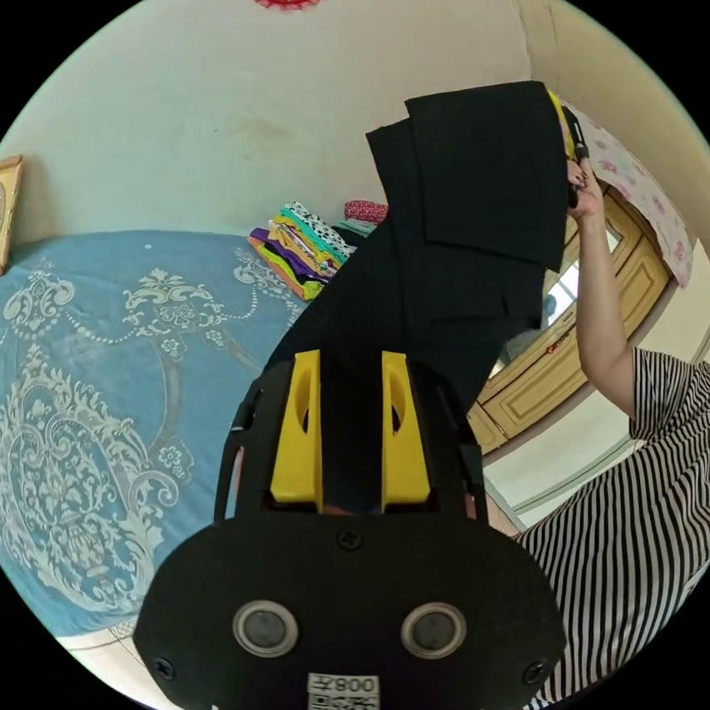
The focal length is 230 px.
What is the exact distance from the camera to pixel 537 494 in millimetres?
1773

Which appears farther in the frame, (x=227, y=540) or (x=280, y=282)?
(x=280, y=282)

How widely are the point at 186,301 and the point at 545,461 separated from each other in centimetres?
289.1

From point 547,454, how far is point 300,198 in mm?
2934

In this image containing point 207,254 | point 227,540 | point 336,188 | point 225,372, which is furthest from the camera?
point 336,188

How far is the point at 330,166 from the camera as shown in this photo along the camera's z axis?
4.027 ft

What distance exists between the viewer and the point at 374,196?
172.6cm

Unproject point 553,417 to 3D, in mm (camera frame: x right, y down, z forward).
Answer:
(1771, 536, 1592)

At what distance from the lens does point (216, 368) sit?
2.021 feet

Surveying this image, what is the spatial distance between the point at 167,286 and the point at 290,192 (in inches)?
38.41

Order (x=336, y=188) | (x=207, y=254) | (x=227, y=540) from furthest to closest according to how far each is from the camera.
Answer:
(x=336, y=188)
(x=207, y=254)
(x=227, y=540)

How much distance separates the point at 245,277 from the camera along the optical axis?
0.963 metres

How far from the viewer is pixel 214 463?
0.441 meters

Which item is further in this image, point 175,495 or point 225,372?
point 225,372

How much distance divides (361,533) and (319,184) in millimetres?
1718

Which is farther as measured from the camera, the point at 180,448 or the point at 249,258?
the point at 249,258

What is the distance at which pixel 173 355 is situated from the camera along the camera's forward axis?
0.545 m

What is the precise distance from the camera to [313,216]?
1081mm

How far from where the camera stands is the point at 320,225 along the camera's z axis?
41.88 inches

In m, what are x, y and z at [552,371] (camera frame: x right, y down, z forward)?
(1.698, 0.129, 1.595)

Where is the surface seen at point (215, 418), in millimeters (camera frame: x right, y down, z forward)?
(-357, 160, 522)

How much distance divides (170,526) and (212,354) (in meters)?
0.487

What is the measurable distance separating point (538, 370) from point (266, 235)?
2256mm
